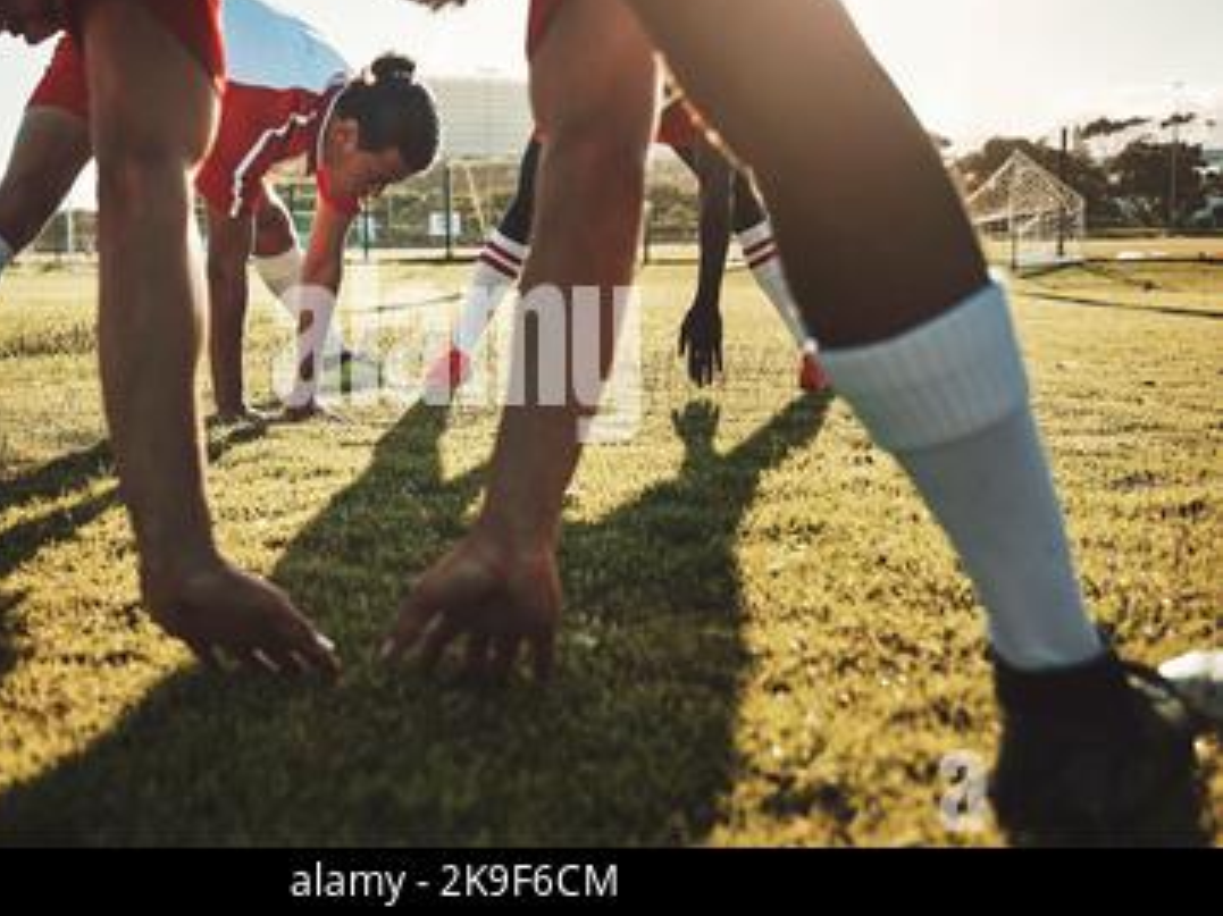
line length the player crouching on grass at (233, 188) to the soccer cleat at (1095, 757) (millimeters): 2300
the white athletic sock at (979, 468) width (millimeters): 86
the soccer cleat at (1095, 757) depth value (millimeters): 1135
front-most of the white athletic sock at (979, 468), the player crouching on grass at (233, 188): white athletic sock
